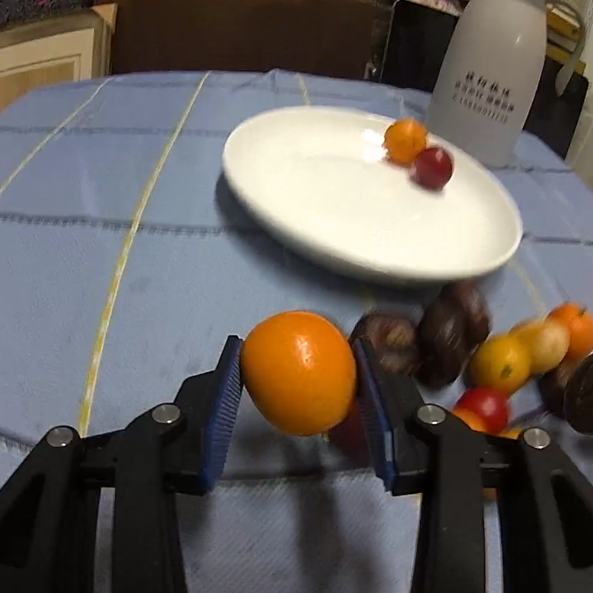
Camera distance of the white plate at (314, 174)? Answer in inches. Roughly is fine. 12 in from the camera.
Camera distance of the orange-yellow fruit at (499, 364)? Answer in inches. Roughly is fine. 6 in from the camera.
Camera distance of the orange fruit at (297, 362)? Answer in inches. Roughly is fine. 4 in from the camera.
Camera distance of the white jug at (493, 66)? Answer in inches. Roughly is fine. 14 in from the camera.
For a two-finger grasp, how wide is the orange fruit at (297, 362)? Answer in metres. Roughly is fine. I'd say 0.03 m.
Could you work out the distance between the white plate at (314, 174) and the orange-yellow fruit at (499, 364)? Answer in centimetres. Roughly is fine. Roughly 22 cm in a straight line.
